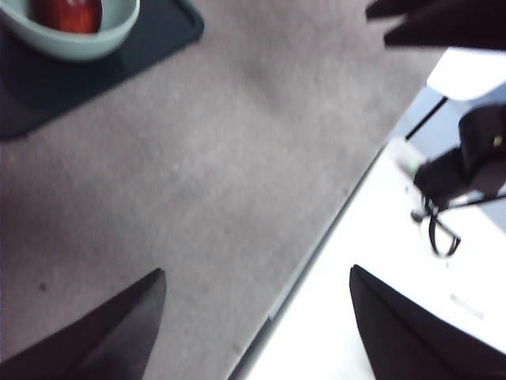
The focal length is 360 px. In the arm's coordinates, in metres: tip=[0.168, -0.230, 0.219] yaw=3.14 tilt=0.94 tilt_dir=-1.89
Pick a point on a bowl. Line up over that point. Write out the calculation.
Bowl: at (120, 13)
Spot straight below the gripper: (163, 345)
Offset right in the image ≈ -0.085 m
Offset up in the image ≈ 0.288 m
Image right, in the arm's axes = (cos(yaw), sin(yaw)) = (cos(3.14), sin(3.14)) = (-1.000, 0.002)
Image up, in the arm's axes = (-sin(yaw), cos(yaw)) = (-0.002, -1.000)
Move = offset right × image right + offset up × image up = -0.085 × (-1.000, 0.002) + 0.288 × (-0.002, -1.000) = (0.084, -0.288) m
Goal = tip + move = (0.168, -0.230) + (0.084, -0.288) = (0.252, -0.518) m
Distance to move = √(0.084² + (-0.288)²) = 0.300 m
Lined up before moving (within 0.02 m)? 0.300 ≥ 0.02, so no
